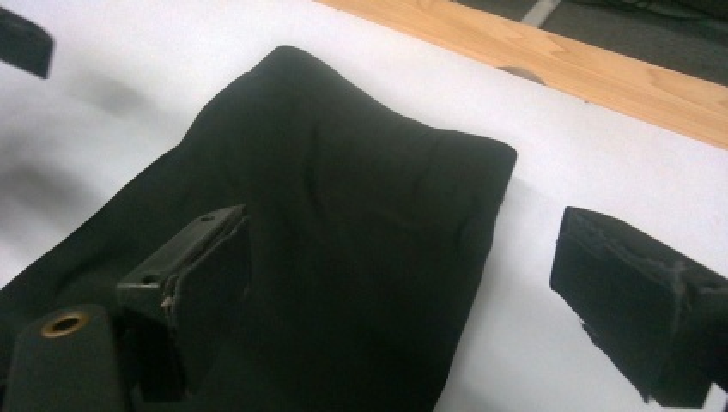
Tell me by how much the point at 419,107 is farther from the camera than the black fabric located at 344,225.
About 0.06 m

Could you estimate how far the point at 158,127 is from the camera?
About 0.23 m

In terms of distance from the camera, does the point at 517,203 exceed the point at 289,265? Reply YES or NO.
YES

